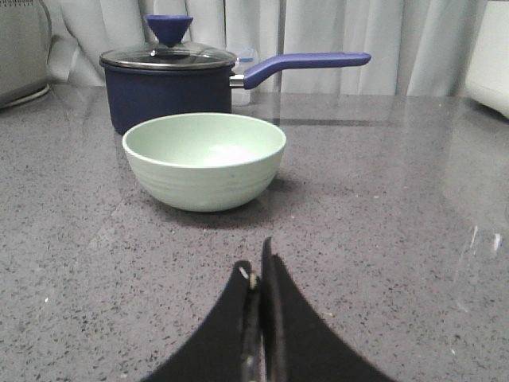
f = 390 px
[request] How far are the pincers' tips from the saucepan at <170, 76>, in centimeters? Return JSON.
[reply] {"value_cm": 37.1}
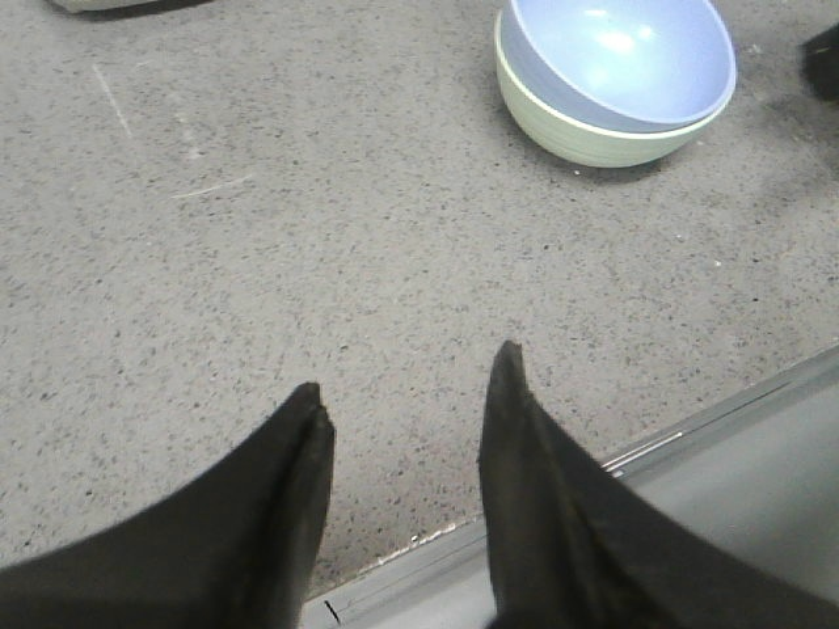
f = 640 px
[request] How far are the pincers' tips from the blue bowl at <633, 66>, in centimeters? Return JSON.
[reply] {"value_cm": 36.4}
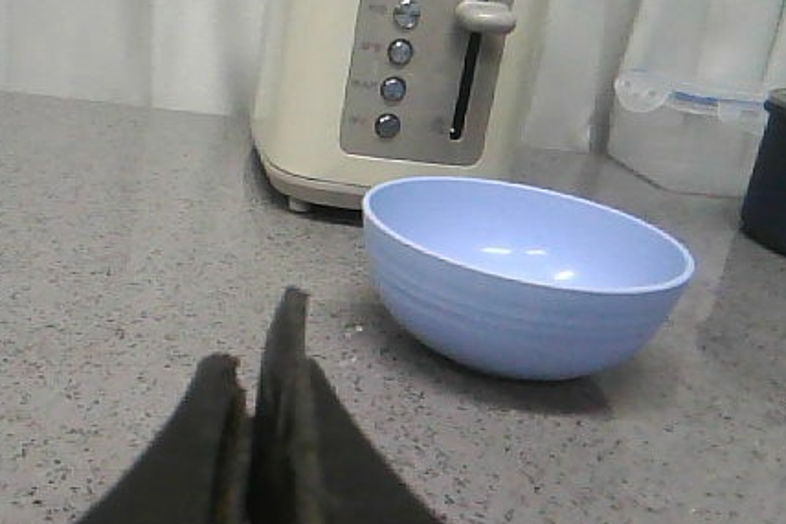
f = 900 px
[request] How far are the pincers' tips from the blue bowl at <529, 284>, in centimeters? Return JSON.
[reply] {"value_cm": 22.1}
